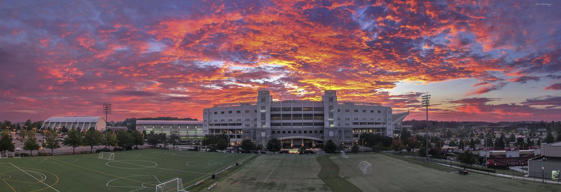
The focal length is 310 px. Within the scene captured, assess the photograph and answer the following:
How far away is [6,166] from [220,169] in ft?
138

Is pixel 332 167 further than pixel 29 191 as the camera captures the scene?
Yes

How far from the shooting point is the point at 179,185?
47188 mm

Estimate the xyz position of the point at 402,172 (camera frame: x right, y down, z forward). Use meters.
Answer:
(25.00, 15.69, 63.09)

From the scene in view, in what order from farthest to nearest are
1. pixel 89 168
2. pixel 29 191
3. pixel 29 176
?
pixel 89 168, pixel 29 176, pixel 29 191

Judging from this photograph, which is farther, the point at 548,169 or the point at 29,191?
the point at 548,169

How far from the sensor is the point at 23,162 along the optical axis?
227 ft

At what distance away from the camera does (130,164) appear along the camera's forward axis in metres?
73.5

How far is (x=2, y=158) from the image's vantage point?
78188 millimetres

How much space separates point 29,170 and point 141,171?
20.1m

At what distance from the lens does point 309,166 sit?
74.9 meters

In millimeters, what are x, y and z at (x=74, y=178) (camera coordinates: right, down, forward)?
(-35358, 14087, 52781)

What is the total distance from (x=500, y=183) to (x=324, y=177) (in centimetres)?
2849

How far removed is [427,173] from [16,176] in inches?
2914

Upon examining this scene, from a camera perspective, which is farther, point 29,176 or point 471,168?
point 471,168

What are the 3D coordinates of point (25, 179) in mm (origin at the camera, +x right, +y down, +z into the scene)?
(-41507, 13531, 50125)

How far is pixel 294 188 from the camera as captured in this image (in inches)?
1903

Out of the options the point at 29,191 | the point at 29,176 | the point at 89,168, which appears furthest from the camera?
the point at 89,168

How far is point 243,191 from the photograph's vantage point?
45281mm

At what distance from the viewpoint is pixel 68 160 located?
76.3 meters

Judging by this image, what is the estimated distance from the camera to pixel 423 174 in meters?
60.2

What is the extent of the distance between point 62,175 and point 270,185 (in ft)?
124

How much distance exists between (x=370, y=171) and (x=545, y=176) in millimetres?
29150
